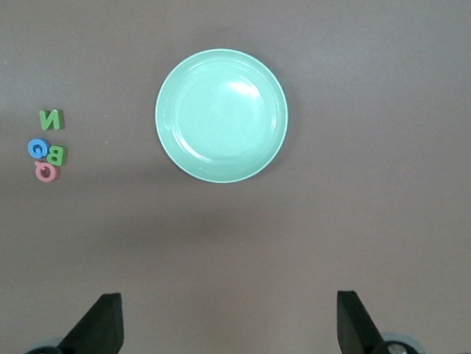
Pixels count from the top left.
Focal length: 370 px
- fingers -> the mint green plate at [220, 108]: lateral, vertical, depth, in centimetres? A rough figure will do.
- 4 cm to the left; 10 cm up; 41 cm forward
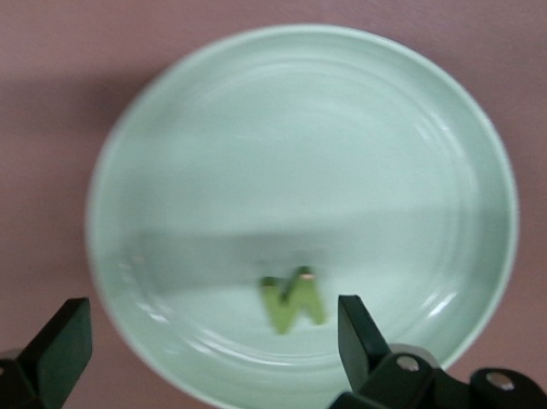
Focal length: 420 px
- fingers -> the mint green plate at [294, 146]: lateral, vertical, depth, in centimetres? A rough figure will do.
- 4 cm to the right; 6 cm up; 5 cm forward
